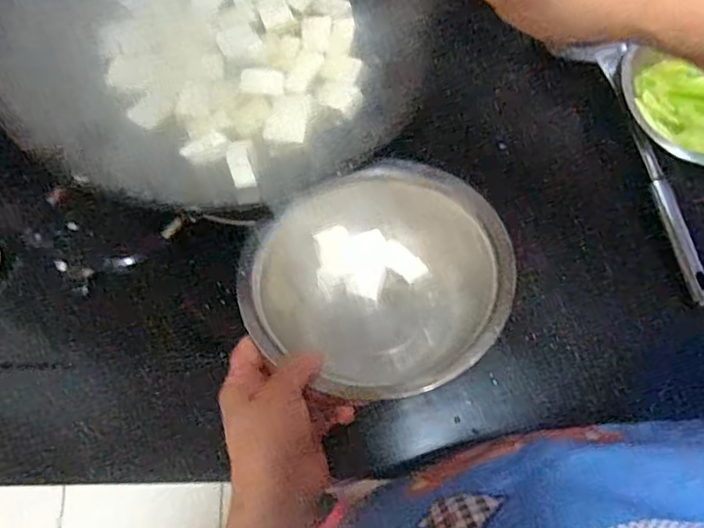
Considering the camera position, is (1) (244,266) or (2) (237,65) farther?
(2) (237,65)

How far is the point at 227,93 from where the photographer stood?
1.637ft

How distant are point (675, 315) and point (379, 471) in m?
0.304

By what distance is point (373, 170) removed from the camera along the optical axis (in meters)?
0.458

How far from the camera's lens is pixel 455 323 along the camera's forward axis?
0.463 meters

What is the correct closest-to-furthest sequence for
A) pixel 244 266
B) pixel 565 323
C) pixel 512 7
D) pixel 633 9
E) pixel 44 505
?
pixel 633 9 < pixel 512 7 < pixel 244 266 < pixel 565 323 < pixel 44 505

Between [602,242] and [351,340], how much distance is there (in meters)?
0.264

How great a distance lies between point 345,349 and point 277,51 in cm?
26.0

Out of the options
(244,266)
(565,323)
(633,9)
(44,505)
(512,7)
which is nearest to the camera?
(633,9)

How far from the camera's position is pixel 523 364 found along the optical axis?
1.730 ft

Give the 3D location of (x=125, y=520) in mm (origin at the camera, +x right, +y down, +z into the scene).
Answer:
(-512, 581, 1300)

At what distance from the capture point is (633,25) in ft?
0.876

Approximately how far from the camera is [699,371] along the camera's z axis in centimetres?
50.9

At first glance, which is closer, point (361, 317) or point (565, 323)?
point (361, 317)

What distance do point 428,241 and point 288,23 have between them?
22.9 cm

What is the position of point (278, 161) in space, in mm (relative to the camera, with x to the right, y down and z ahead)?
(-58, -81, 471)

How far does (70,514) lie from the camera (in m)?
1.238

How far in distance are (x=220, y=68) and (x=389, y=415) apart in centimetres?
33.1

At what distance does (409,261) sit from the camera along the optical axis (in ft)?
1.610

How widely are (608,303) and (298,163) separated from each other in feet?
1.034

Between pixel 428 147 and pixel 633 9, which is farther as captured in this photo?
pixel 428 147

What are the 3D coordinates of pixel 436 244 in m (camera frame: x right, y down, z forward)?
(0.067, -0.015, 0.466)

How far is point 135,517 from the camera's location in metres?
1.313
